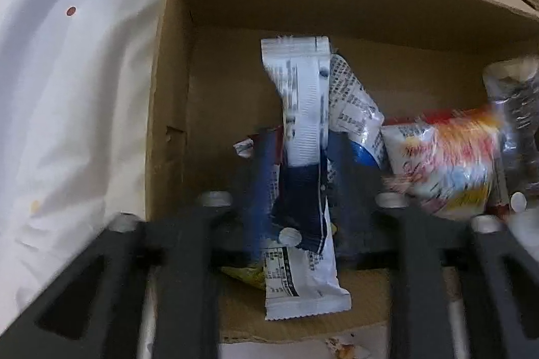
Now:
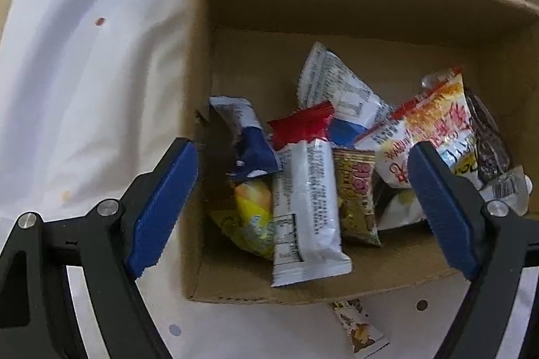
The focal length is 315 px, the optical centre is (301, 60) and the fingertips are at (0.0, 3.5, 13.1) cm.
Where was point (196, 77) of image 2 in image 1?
[166, 79]
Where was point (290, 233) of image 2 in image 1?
[282, 267]
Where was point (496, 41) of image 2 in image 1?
[501, 51]
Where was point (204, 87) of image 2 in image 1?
[178, 91]
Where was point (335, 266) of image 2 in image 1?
[332, 301]
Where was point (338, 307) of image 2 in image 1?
[331, 341]
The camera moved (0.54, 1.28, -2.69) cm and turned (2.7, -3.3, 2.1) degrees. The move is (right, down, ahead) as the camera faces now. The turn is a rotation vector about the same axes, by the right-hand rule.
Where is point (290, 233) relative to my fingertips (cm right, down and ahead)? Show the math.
Match in image 1: (282, 267)
Lens distortion: too large to triangulate
Estimated depth ≈ 14.6 cm
Right of the camera ≈ -0.6 cm
Down from the camera ≈ 9.0 cm
From the fingertips = (right, down, depth) - fingertips = (-0.6, 9.0, 14.6) - (0.0, 3.5, 13.1) = (-0.6, 5.5, 1.5) cm
Between the fingers? no
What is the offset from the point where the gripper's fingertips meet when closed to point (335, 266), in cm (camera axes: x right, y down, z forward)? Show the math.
Match in image 1: (332, 301)
Lens distortion: too large to triangulate
Estimated depth ≈ 13.1 cm
Right of the camera ≈ 1.7 cm
Down from the camera ≈ 10.2 cm
From the fingertips = (right, down, depth) - fingertips = (1.7, 10.2, 13.1) - (0.0, 3.5, 13.1) = (1.7, 6.7, 0.0) cm
Between the fingers? no
